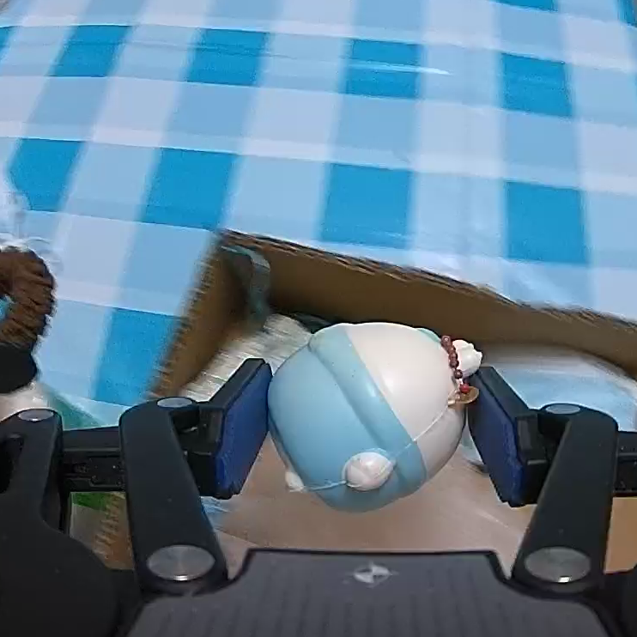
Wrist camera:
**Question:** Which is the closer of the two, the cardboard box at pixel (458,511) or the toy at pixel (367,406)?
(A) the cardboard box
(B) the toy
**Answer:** (B) the toy

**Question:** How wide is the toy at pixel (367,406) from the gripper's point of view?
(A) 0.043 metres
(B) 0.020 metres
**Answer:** (A) 0.043 metres

